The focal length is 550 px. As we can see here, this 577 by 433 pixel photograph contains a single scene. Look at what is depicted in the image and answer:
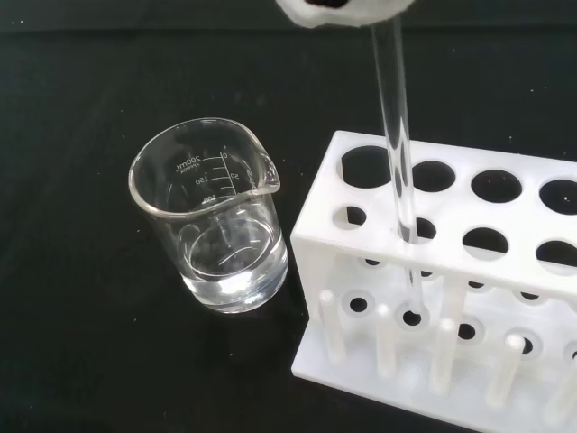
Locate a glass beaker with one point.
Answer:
(212, 240)

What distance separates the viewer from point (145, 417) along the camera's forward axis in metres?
0.30

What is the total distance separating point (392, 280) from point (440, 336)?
8.4 centimetres

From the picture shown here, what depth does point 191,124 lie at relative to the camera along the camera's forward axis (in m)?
0.29

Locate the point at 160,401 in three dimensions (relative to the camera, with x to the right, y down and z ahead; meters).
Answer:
(-0.071, 0.100, 0.302)

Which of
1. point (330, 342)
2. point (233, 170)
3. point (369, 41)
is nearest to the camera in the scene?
point (330, 342)

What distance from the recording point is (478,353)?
0.952 ft

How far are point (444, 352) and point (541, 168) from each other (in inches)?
3.69

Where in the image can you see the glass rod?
(397, 172)

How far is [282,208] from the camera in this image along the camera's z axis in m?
0.37

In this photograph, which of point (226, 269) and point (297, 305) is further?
point (297, 305)

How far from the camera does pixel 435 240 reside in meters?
0.23

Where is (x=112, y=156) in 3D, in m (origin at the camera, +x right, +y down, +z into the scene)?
(-0.139, -0.047, 0.430)

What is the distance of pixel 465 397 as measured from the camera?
0.28 metres

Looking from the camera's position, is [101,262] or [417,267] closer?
[417,267]

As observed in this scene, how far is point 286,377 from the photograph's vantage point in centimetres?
30.0

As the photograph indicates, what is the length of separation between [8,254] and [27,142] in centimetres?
11.4

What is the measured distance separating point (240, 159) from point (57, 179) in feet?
0.63

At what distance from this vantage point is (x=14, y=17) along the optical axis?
58.7 centimetres
